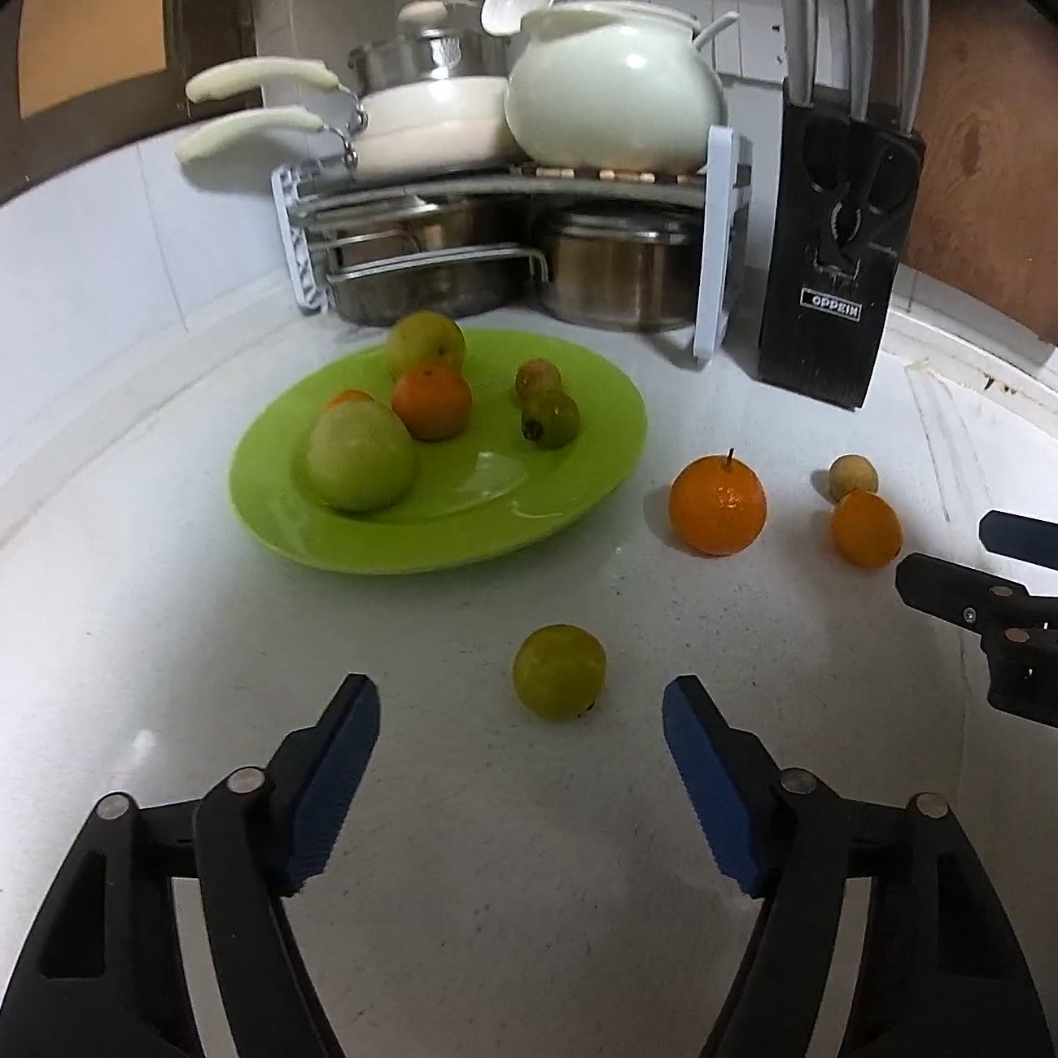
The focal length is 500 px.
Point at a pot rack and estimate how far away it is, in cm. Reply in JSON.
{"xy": [306, 189], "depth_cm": 36.0}
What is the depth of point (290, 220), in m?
0.36
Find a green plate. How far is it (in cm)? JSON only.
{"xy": [487, 494], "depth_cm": 22.7}
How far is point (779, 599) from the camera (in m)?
0.18
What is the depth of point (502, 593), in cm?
19.3
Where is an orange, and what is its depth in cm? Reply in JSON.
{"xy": [718, 497], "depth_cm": 18.1}
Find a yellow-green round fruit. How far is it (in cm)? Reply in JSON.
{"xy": [559, 670], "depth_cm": 14.3}
